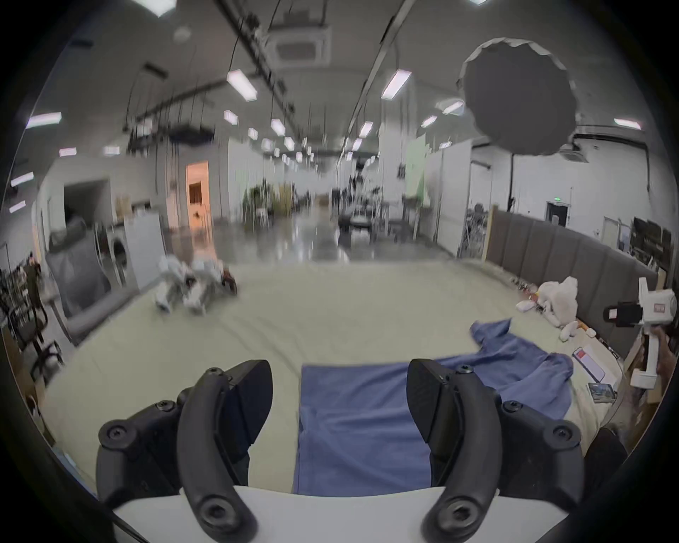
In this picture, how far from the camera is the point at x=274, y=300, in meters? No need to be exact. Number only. 0.69
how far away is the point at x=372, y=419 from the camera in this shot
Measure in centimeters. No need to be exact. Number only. 29
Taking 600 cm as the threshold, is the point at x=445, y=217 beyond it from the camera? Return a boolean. false
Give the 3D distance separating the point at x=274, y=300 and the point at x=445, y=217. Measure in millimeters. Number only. 3294
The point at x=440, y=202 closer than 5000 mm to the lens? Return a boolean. true
